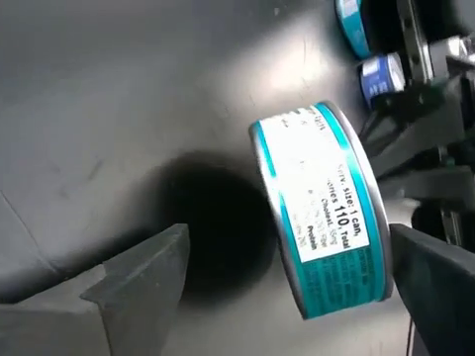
The can near (317, 172) measures 3.3 cm across.
The can near (317, 172) lies at roughly 10.2 cm from the camera.
The physical length of the can near (317, 172) comes to roughly 7.3 cm.
